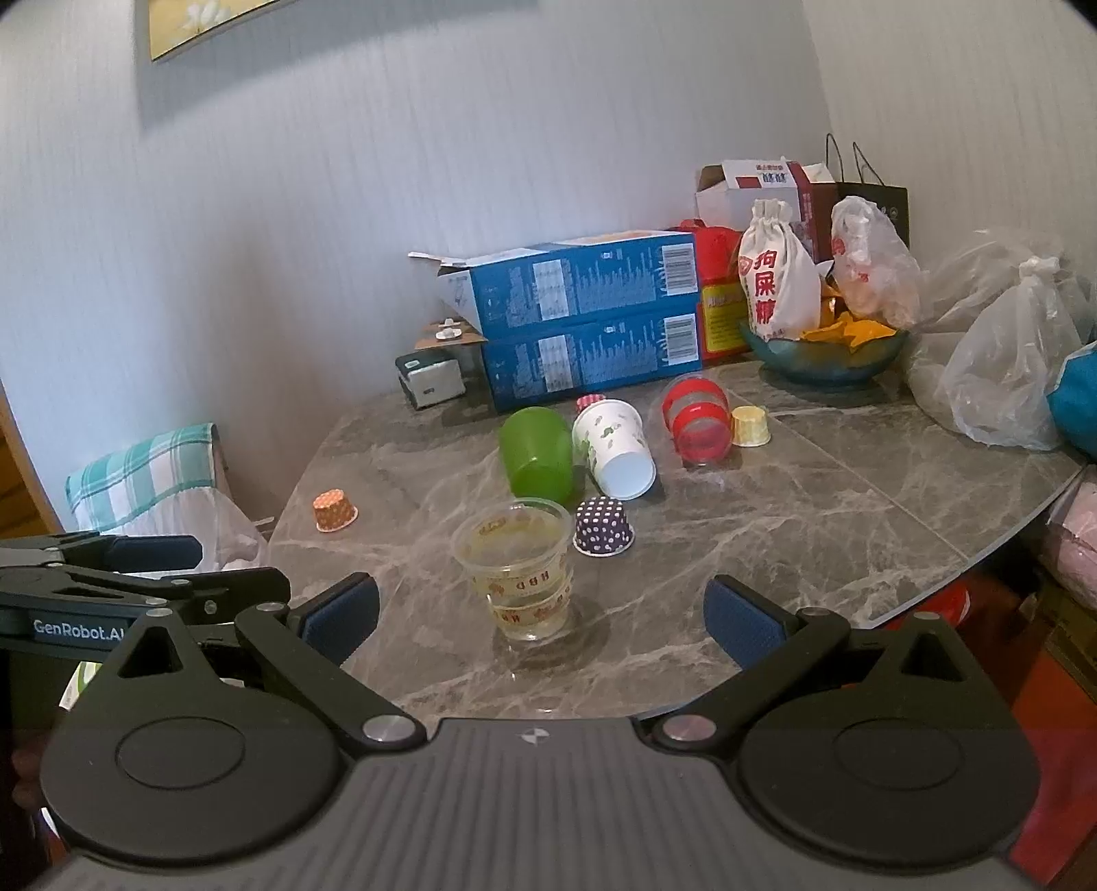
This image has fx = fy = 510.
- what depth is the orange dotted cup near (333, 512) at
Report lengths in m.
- approx. 0.498 meters
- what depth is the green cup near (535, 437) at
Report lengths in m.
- approx. 0.468 meters
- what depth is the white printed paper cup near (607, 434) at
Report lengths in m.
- approx. 0.452 meters
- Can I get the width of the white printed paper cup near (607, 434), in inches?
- approx. 2.2 inches
